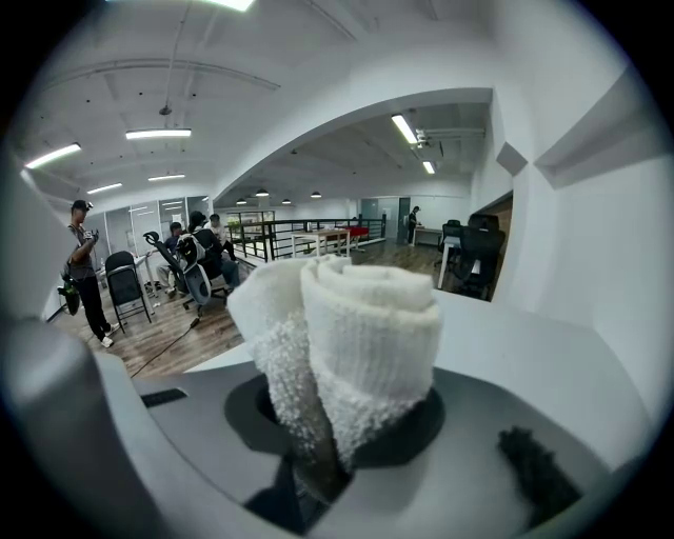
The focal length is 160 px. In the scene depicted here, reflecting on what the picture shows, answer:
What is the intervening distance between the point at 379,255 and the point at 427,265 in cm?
136.4

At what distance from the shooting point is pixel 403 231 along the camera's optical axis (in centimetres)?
556.6

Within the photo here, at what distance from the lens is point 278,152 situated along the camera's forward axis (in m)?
2.12

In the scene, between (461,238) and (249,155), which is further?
(249,155)

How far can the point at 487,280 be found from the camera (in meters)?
1.44

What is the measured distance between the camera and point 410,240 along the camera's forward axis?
5627 mm

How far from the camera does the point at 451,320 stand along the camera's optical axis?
35.4cm

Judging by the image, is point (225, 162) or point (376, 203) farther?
point (376, 203)

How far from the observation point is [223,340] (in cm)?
124.1

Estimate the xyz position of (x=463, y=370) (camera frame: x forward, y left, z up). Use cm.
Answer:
(21.1, -22.1, -17.5)

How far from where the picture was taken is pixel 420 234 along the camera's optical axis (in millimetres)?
5556

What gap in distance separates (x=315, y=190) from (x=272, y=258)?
3192 millimetres

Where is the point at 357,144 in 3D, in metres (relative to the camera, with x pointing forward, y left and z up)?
(4.122, -0.562, 3.948)

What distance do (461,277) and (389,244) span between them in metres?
4.37

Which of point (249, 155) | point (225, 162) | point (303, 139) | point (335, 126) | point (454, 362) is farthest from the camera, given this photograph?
point (225, 162)

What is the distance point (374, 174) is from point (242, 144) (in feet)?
14.57

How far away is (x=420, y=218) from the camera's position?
218.17 inches

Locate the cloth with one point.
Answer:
(347, 326)
